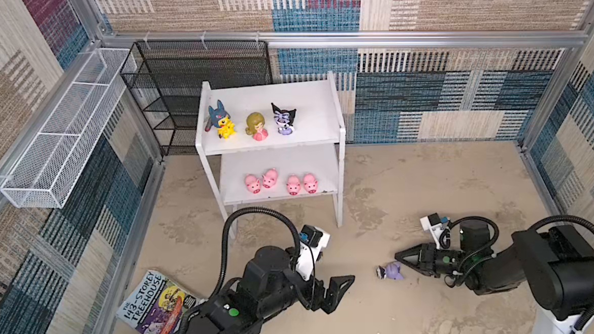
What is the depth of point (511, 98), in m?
1.145
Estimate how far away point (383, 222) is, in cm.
105.4
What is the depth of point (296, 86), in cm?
88.2
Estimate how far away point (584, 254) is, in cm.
55.9
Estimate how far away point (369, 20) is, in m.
0.953
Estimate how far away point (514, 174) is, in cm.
116.2
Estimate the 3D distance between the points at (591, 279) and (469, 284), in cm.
28.6
